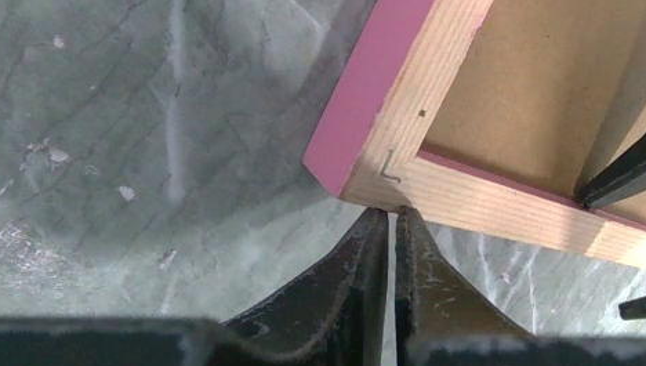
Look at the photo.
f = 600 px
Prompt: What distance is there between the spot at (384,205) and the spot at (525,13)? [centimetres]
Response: ~6.2 cm

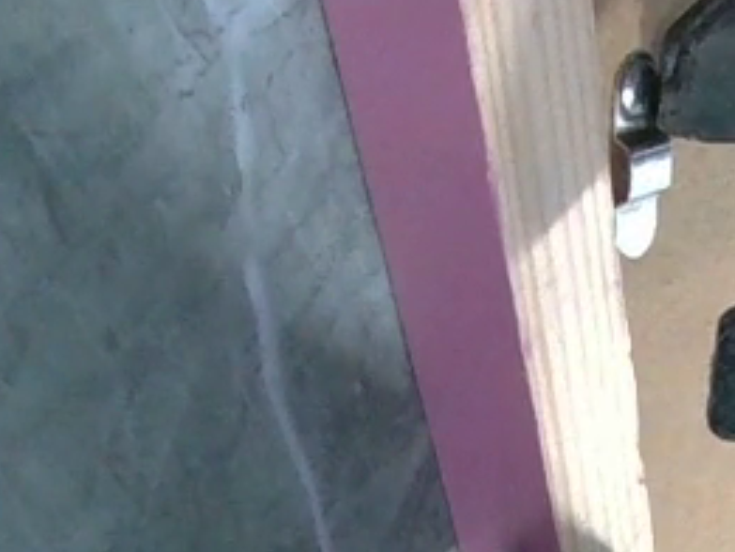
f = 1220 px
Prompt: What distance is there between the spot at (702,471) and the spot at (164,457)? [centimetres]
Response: ~9.0 cm

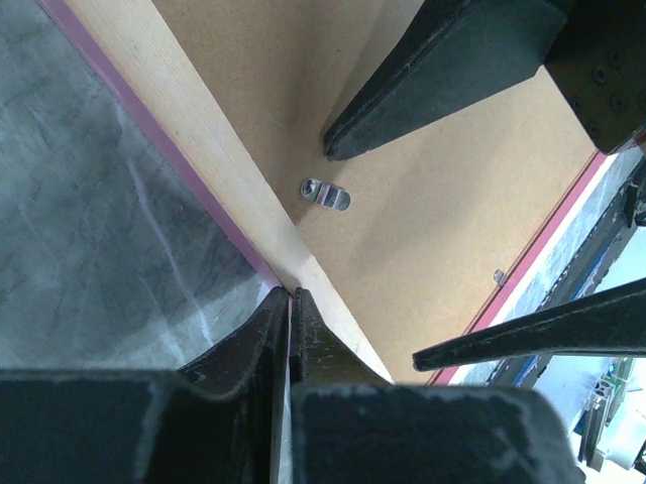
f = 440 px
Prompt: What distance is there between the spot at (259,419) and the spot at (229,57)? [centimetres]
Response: ~9.3 cm

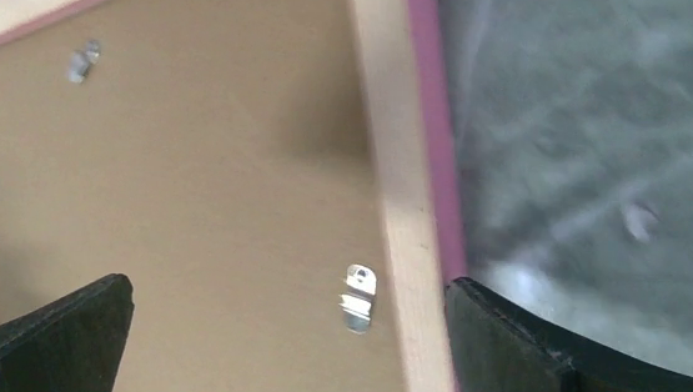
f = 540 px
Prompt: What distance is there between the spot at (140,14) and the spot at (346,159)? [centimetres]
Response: ~10.4 cm

